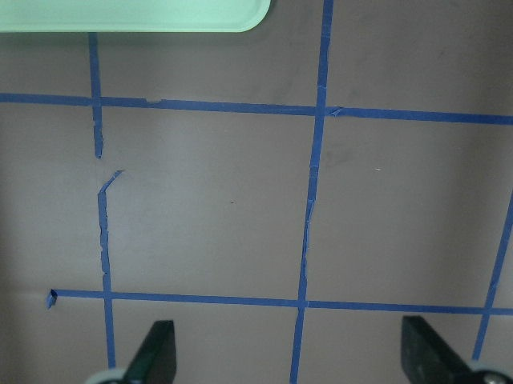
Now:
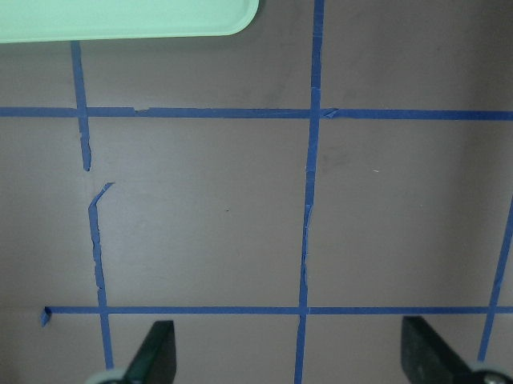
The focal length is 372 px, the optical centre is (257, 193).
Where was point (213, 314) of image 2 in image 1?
[214, 304]
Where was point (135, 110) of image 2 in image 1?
[148, 101]
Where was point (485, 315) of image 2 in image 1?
[480, 316]
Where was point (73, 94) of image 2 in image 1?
[88, 84]
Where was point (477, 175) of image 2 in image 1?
[476, 177]
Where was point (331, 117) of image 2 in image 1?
[336, 115]
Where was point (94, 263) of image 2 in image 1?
[101, 249]
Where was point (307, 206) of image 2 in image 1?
[309, 201]
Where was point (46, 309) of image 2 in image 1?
[52, 291]
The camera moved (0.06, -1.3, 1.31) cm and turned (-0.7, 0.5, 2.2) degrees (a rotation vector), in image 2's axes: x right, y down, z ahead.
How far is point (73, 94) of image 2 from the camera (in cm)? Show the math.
In image 1: (88, 84)
Lens distortion: small
With the camera's turn undone = (88, 84) rotated by (0.7, -0.5, -2.2) degrees = (79, 85)
Disparity in y = 85 - 94 = -9 px, too small to triangulate
Estimated depth ≈ 38.4 cm
